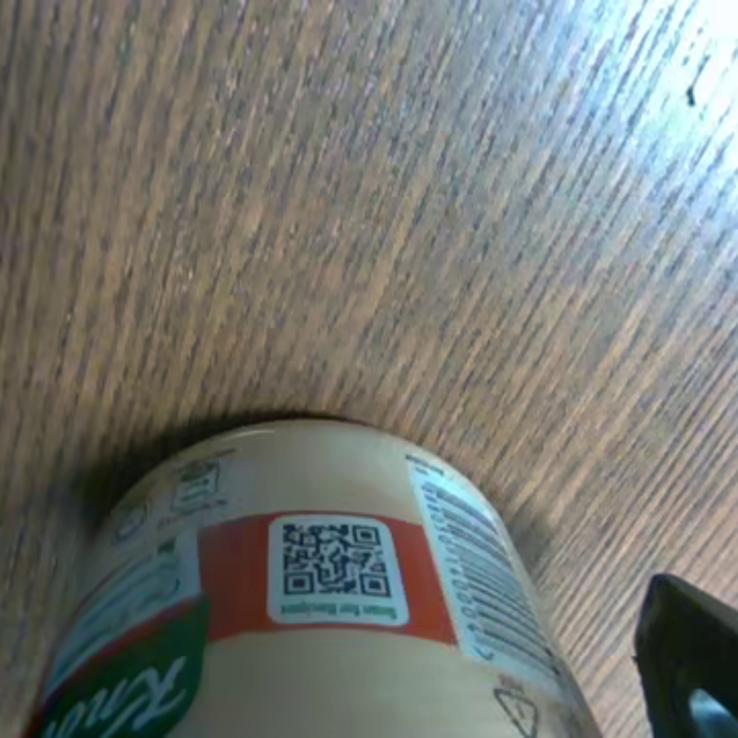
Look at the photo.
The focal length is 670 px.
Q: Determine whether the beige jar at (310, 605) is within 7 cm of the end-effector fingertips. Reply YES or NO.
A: YES
